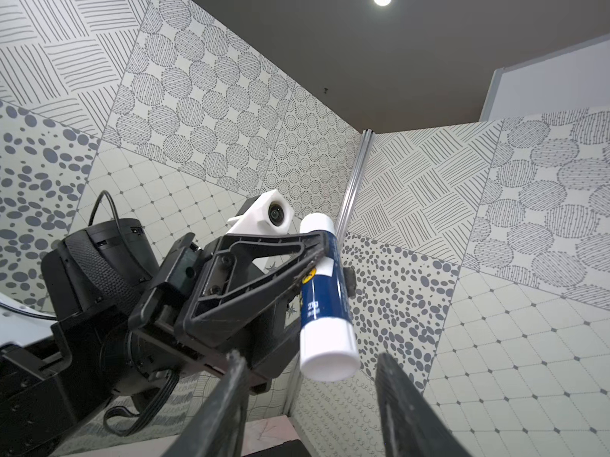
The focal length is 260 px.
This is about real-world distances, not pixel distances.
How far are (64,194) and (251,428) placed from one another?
2.356 feet

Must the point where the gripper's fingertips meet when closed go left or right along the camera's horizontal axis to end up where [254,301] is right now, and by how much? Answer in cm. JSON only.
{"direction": "left", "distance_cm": 2.8}

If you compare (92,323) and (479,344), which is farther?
(479,344)

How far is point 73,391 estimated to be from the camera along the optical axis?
0.177 metres

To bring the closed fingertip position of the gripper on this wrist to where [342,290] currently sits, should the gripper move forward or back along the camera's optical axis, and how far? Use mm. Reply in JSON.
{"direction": "forward", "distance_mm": 29}

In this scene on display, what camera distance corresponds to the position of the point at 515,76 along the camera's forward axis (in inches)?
29.20

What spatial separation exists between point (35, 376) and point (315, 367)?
193 mm

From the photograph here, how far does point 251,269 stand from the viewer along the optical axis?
0.559 feet

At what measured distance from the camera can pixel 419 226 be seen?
682mm

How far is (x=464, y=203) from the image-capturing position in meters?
0.601

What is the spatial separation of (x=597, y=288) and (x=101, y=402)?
25.89 inches

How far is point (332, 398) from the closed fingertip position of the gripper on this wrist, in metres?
0.800

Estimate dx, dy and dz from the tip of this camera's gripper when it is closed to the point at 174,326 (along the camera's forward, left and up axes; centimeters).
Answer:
(3.9, 7.0, 0.1)

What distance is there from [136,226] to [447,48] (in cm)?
235.6

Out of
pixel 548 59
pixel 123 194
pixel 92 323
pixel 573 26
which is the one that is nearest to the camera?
pixel 92 323

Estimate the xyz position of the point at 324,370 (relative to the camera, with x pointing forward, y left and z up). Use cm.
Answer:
(10.5, -0.8, -5.4)

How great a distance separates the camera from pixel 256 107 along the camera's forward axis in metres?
0.668

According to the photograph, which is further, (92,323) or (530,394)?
(530,394)

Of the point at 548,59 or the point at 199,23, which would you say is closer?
the point at 199,23

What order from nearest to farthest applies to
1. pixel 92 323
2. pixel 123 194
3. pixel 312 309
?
pixel 312 309
pixel 92 323
pixel 123 194

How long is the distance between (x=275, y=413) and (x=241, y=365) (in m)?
0.958

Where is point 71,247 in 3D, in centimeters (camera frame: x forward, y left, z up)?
(18.2, 16.3, -1.2)

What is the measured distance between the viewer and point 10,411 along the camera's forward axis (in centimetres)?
16.4

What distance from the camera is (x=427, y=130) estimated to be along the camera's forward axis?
0.727 metres

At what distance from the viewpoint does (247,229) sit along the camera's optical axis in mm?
219

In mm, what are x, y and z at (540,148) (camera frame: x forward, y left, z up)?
(508, -479, 152)

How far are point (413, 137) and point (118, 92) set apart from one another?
0.743m
